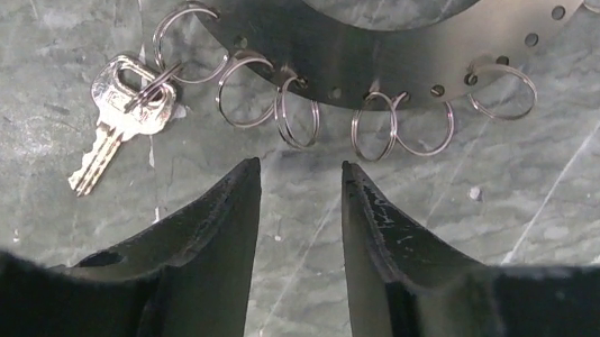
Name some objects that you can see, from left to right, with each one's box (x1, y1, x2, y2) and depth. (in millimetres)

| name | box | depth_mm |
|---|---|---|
| silver key | [69, 54, 176, 197] | 157 |
| metal key ring | [124, 62, 182, 112] | 153 |
| metal key ring | [274, 75, 320, 151] | 164 |

